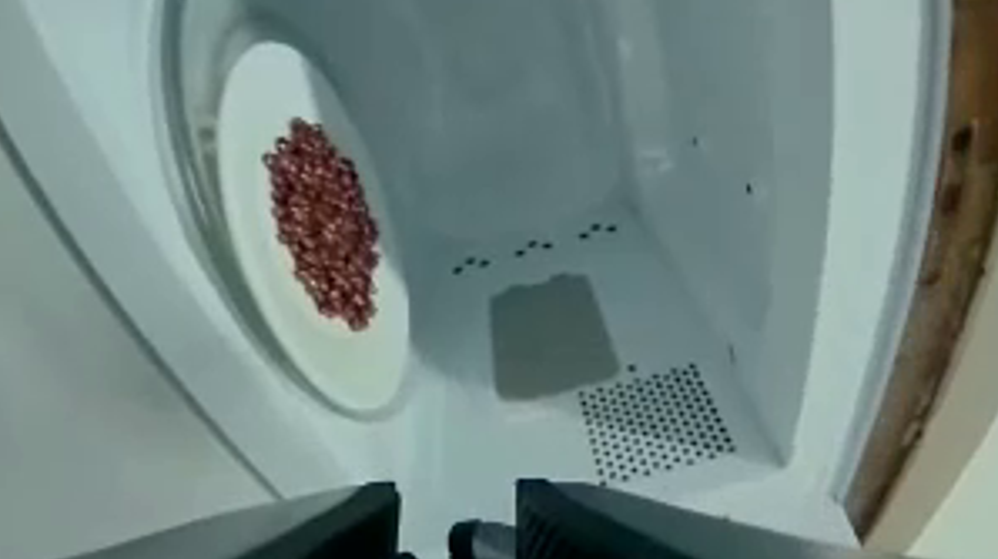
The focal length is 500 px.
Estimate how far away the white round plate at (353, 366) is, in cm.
19.6
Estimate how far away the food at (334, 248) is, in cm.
20.4
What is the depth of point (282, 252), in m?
0.169
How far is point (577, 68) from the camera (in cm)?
33.7
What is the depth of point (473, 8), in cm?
31.9
